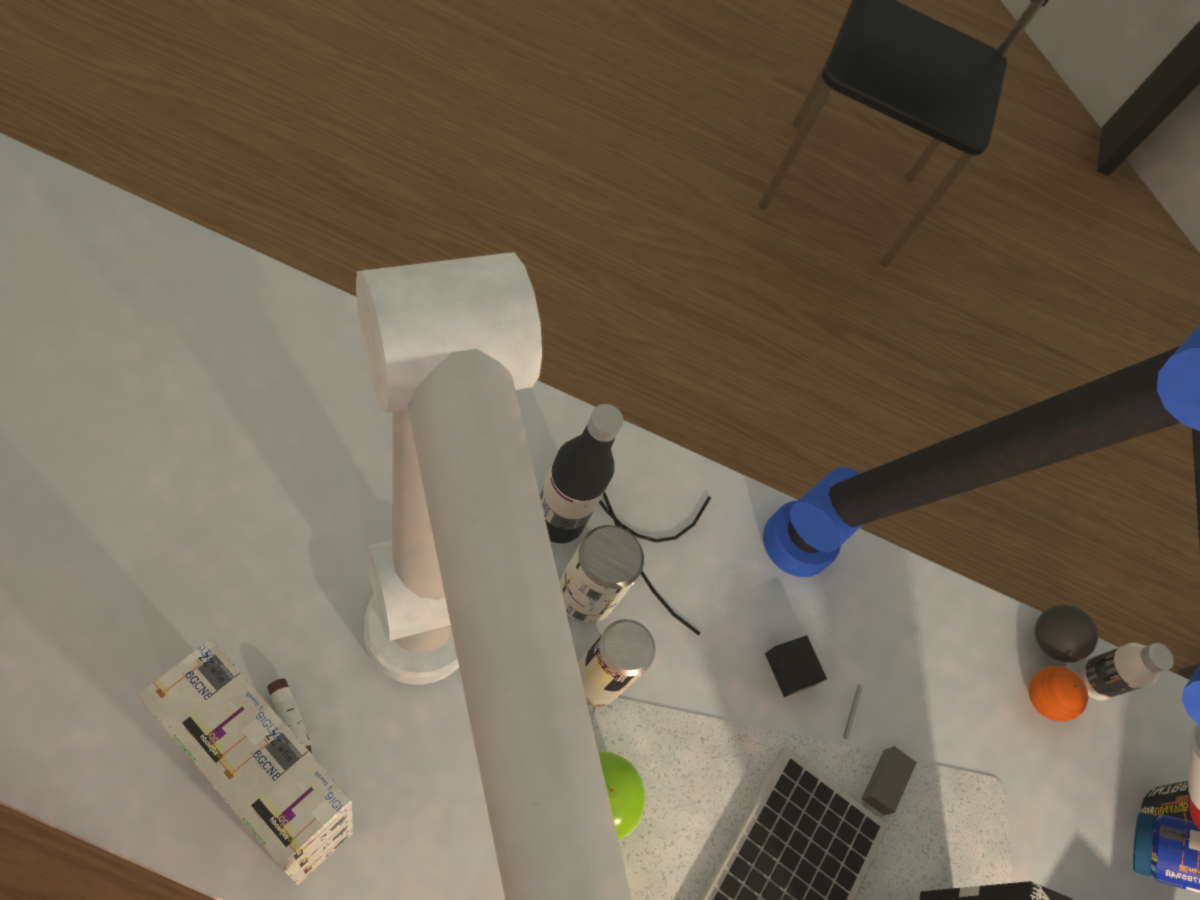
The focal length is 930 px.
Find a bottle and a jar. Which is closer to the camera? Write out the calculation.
Bottle: pixel (1124, 669), depth ≈ 103.3 cm
Jar: pixel (1168, 850), depth ≈ 86.1 cm
Comparison: 86.1 < 103.3
Closer: jar
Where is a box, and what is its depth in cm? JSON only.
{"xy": [252, 759], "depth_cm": 65.0}
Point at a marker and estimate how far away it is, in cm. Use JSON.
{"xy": [288, 710], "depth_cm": 86.6}
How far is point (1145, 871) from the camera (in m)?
0.878
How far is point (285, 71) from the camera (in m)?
2.441
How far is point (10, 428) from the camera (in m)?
0.946
